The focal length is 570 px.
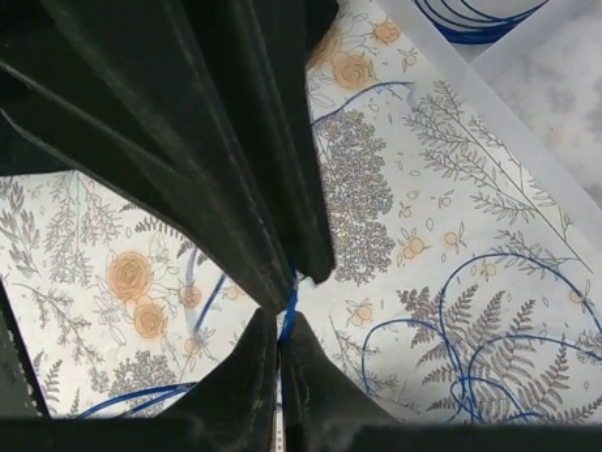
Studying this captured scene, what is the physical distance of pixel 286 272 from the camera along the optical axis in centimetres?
11.9

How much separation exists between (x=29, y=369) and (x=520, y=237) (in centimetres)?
40.3

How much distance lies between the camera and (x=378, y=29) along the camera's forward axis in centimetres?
44.0

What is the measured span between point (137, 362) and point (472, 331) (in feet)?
0.84

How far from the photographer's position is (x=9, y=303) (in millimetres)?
484

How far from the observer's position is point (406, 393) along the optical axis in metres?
0.39

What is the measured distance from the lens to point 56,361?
0.46 meters

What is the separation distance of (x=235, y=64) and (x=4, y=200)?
1.555 feet

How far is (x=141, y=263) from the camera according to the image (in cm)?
45.6

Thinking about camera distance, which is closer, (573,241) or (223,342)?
(573,241)

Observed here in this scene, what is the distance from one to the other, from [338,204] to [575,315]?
17.7 centimetres

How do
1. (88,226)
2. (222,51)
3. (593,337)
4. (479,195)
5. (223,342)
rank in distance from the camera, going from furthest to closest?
(88,226), (223,342), (479,195), (593,337), (222,51)

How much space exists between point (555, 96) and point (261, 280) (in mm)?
352

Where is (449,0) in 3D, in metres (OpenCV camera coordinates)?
(0.109, -0.165, 0.425)

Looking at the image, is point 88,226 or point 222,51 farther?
point 88,226

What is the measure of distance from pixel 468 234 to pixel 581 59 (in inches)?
5.65

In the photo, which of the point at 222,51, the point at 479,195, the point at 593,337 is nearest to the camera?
the point at 222,51

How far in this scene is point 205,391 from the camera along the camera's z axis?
3.47 inches

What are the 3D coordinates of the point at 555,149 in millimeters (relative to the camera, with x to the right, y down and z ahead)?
(173, -52, 392)

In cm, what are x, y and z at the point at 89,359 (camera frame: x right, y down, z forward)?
(-17.4, 11.0, 45.2)

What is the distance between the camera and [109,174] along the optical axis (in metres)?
0.13

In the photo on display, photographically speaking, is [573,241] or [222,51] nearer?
[222,51]

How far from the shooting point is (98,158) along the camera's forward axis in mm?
127
